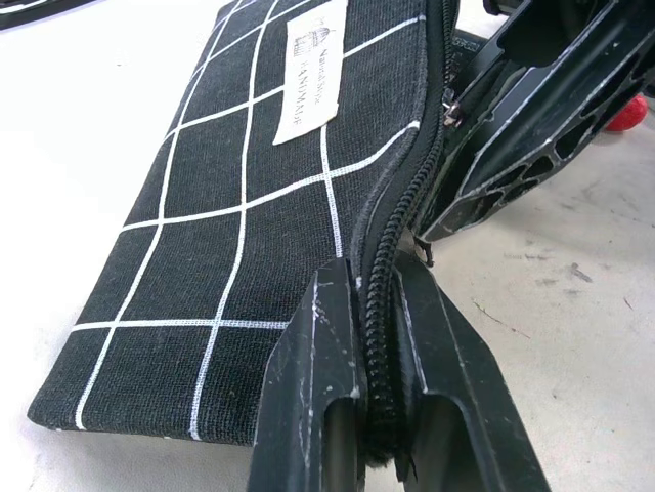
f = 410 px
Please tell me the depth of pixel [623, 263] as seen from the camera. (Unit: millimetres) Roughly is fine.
approximately 145 mm
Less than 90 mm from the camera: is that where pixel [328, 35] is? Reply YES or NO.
NO
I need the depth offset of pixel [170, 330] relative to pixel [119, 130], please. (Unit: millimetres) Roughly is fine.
approximately -90 mm
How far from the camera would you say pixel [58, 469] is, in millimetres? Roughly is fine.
approximately 115 mm
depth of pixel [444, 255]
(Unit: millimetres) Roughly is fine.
approximately 151 mm
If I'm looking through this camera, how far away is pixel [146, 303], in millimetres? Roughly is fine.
approximately 130 mm
